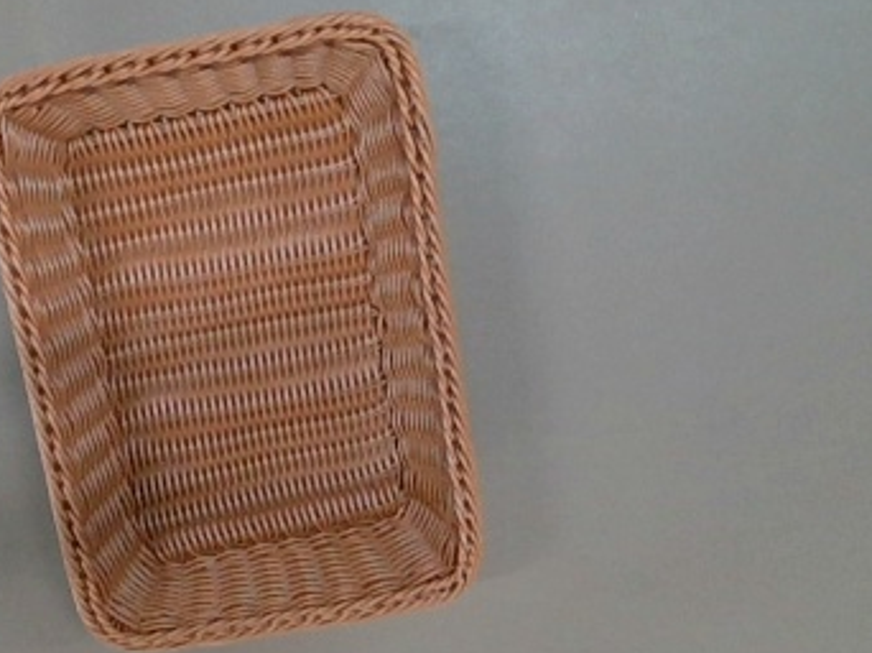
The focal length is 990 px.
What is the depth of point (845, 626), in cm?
64.5
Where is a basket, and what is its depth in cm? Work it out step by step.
Pixel: (212, 205)
Opposite edges: (186, 45), (292, 628)
Apparent span = sqrt((292 - 186)^2 + (628 - 45)^2) = 593 px
Physical span: about 33.5 cm
Distance from the camera = focal length * physical span / apparent span = 990 * 33.5 / 593 = 55.9 cm
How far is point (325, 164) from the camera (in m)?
0.585
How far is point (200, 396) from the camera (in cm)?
61.7
